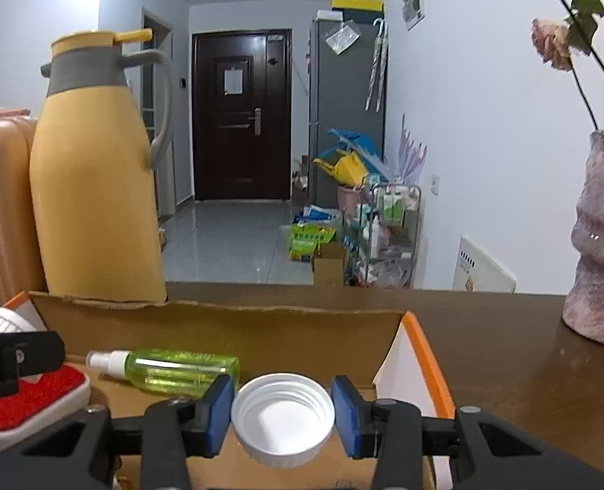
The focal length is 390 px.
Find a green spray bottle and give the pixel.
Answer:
[172,369]

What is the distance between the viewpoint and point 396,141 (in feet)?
7.936

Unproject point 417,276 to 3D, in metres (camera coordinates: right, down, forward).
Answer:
(0.596, 0.155, 1.949)

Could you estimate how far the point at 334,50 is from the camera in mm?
2642

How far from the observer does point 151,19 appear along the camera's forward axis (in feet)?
9.922

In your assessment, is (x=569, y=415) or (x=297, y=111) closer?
(x=569, y=415)

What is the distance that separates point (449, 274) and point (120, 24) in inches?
113.43

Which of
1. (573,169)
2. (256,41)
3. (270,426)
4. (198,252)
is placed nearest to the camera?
(270,426)

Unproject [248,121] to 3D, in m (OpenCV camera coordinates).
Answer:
(-0.606, -1.455, 4.361)

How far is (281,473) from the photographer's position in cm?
21.0

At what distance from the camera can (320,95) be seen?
2.746m

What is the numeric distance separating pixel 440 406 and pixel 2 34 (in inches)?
137.81

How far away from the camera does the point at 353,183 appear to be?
2471 mm

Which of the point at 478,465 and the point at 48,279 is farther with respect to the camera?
the point at 48,279

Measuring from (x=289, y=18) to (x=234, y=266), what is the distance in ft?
10.272

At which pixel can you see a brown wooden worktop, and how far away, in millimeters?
(543, 396), 277 millimeters

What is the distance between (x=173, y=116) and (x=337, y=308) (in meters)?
0.271

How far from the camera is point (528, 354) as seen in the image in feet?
1.127

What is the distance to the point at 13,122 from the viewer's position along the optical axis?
0.334 metres
